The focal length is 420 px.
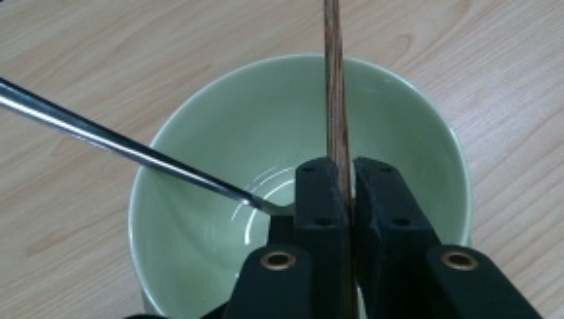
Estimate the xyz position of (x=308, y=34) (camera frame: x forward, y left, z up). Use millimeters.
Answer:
(283, -18, 84)

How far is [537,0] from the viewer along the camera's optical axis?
26.4 centimetres

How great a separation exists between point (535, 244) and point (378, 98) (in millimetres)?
103

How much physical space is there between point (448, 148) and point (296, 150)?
0.254ft

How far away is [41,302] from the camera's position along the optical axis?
0.22 meters

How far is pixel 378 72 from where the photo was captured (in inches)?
6.59

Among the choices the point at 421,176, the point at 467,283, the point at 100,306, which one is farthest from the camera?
the point at 100,306

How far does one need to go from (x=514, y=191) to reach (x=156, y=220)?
0.17m

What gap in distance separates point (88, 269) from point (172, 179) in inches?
3.55

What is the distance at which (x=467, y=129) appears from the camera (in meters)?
0.23

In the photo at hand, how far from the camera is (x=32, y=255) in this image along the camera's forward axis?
0.23 meters

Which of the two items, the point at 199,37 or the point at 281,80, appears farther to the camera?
the point at 199,37

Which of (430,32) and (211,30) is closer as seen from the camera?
(430,32)

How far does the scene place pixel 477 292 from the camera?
0.06m

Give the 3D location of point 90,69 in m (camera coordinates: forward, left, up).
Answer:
(0.301, 0.133, 0.063)

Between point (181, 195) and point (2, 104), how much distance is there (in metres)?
0.07

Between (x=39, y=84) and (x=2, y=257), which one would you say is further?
(x=39, y=84)

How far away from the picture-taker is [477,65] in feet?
0.81

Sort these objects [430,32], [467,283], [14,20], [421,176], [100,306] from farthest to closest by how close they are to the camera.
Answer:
1. [14,20]
2. [430,32]
3. [100,306]
4. [421,176]
5. [467,283]

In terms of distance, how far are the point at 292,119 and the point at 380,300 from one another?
12.6 cm

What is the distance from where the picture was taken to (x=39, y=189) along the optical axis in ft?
0.84

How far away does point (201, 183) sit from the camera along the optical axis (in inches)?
6.68

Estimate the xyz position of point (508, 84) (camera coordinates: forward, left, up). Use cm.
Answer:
(23.6, -13.0, 4.3)
